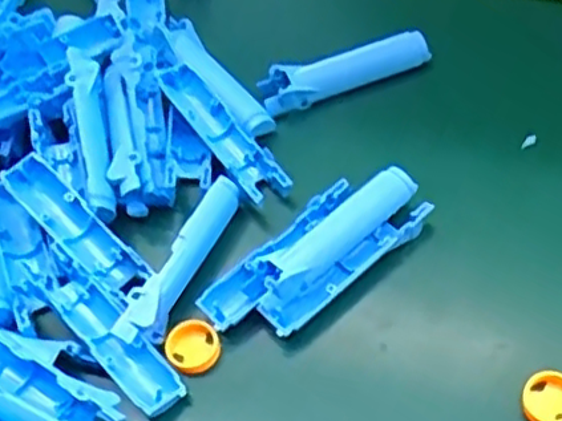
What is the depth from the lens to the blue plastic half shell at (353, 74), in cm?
35.0
